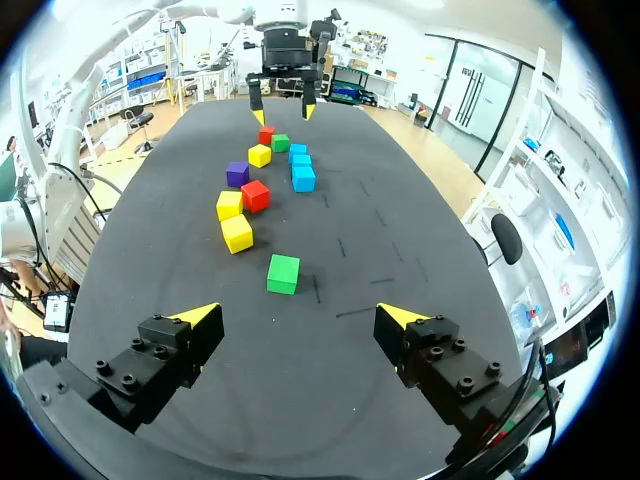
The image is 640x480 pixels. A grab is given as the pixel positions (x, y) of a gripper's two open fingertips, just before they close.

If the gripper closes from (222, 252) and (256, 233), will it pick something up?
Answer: Yes

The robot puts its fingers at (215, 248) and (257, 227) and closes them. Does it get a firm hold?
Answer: Yes

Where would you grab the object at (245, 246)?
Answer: [[218, 246], [257, 232]]

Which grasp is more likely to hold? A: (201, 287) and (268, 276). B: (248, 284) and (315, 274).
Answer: B

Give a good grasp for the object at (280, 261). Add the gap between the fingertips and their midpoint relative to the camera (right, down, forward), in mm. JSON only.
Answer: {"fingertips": [[260, 275], [306, 283]], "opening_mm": 51, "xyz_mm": [-26, 51, 228]}

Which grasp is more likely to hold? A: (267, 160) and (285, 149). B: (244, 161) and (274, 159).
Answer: B

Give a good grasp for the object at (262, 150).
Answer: [[242, 166], [275, 153]]

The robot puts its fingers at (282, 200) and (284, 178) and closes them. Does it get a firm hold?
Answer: No

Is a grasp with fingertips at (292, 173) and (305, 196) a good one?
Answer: Yes

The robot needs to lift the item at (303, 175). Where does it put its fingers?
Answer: [[286, 183], [317, 183]]

